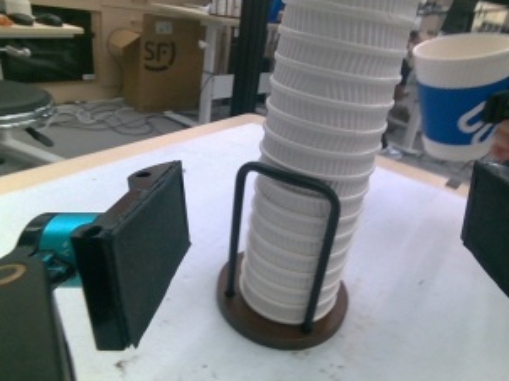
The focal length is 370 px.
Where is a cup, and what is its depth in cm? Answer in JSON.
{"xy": [462, 61], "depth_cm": 27.3}
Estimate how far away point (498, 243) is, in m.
0.079
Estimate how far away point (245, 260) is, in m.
0.273
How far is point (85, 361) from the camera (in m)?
0.225
